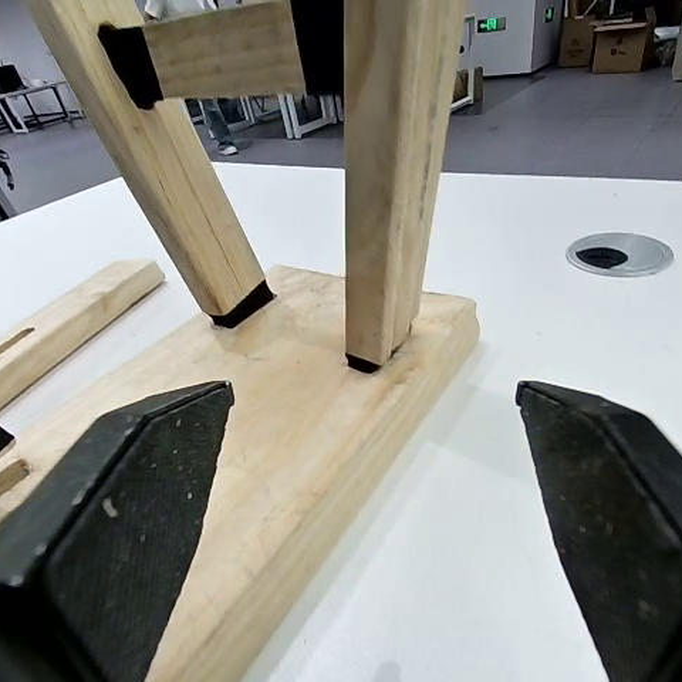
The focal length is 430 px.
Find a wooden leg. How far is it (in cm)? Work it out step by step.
Pixel: (154, 148)
Opposite edges: (120, 169), (192, 129)
Apparent span = sqrt((192 - 120)^2 + (169 - 129)^2) = 82 px
True span: about 3.9 cm
Distance = focal length * true span / apparent span = 430 * 3.9 / 82 = 20.5 cm
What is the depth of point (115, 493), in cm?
6.0
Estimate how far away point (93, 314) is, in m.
0.297
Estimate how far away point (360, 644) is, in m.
0.137
